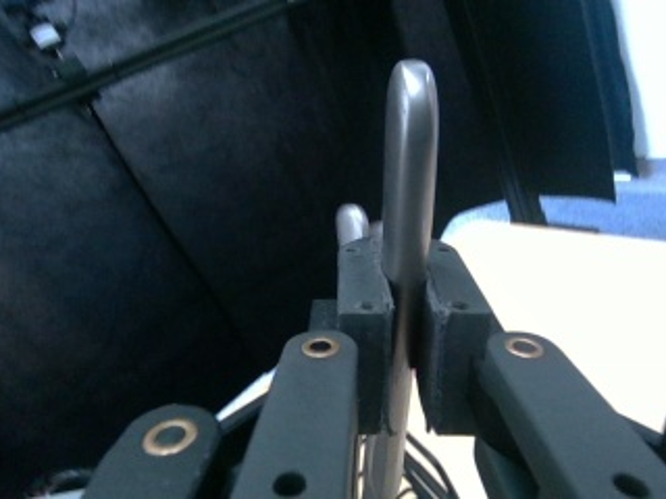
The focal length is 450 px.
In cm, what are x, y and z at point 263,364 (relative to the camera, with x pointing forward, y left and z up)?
(132.5, 20.0, -33.5)

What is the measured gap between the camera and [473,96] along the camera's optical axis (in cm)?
143.9

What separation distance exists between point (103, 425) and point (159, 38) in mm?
929

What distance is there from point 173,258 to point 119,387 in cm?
34.0

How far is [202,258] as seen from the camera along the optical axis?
1.19 meters

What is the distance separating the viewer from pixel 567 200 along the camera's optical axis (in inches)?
69.71

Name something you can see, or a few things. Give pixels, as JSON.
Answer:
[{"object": "grey utensil handle", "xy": [408, 156]}]

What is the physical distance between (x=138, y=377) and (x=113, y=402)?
3.05 inches

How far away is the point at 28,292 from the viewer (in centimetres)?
101.1

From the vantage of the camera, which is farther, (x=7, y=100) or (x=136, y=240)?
(x=136, y=240)

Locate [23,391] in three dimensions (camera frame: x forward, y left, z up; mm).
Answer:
(1030, 683, -316)

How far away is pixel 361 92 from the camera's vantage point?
1.32 meters

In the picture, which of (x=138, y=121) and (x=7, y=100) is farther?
(x=138, y=121)

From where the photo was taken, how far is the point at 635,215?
1497 mm

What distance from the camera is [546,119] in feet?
4.29

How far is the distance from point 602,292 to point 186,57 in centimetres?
103.1

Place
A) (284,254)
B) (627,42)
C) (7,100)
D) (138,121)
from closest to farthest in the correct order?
1. (7,100)
2. (138,121)
3. (284,254)
4. (627,42)

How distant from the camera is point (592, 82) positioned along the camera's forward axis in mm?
1160
